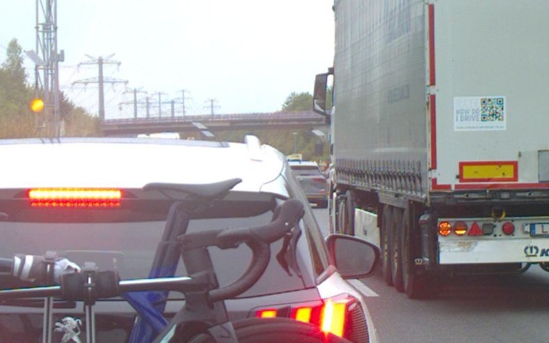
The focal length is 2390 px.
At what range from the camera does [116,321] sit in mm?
5575

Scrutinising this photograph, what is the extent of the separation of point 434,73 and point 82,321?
17.7 m

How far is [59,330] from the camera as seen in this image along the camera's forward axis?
5.87 meters

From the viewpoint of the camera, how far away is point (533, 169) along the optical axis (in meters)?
22.6

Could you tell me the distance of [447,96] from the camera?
22334 millimetres

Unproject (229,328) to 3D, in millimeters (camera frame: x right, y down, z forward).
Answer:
(-107, 378, 5764)

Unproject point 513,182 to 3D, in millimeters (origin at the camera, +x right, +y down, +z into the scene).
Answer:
(2262, 102, 22664)

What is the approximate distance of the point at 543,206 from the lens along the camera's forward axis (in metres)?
22.7

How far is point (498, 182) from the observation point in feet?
74.4

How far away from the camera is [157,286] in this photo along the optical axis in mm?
5706

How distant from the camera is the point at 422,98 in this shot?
83.5 feet

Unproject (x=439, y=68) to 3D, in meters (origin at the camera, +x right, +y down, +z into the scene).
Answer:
(1.59, -0.99, 23.14)

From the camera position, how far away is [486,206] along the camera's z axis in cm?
2262
